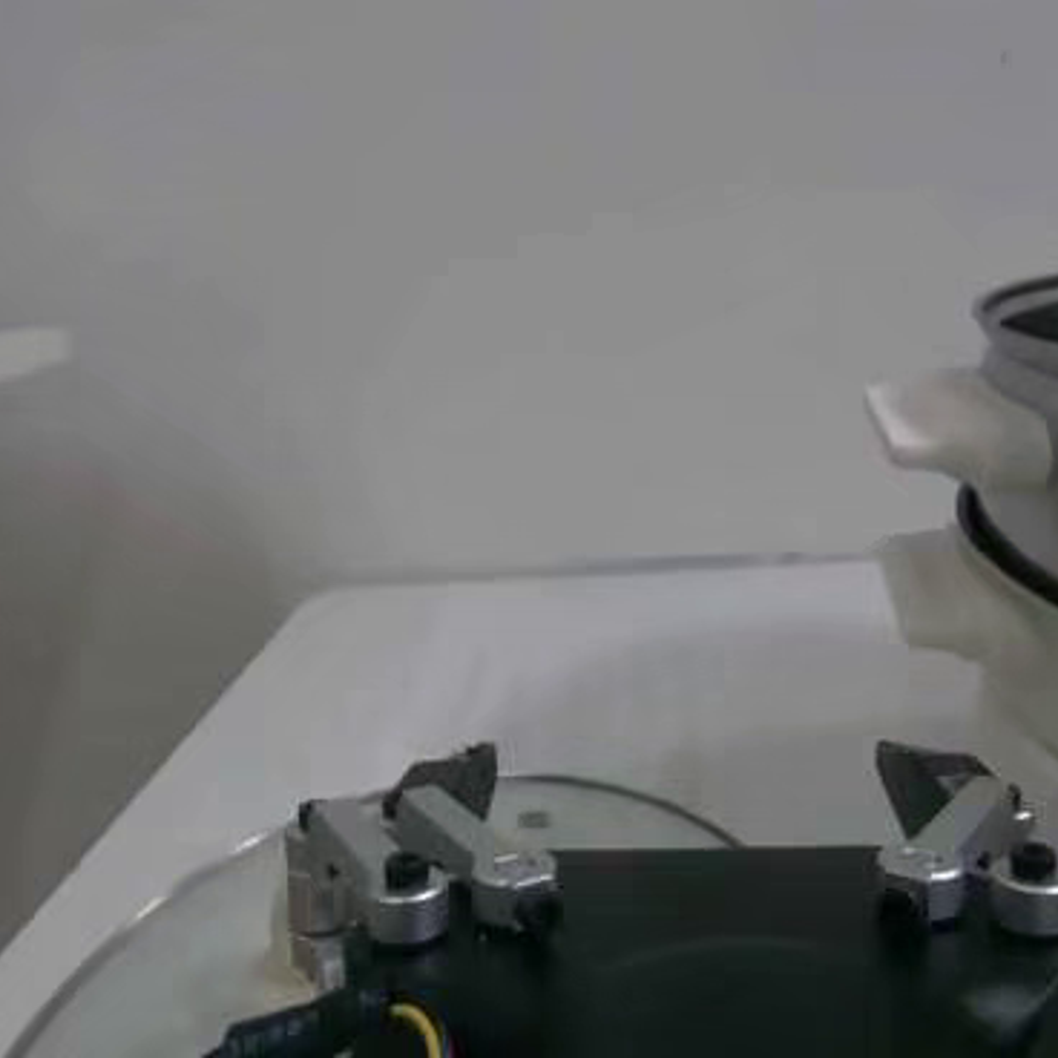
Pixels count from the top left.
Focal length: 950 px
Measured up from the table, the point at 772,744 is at 0.0 cm.
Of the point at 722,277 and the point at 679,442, the point at 722,277 is higher.
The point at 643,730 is 0.0 cm above the table.
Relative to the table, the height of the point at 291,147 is 30.2 cm.
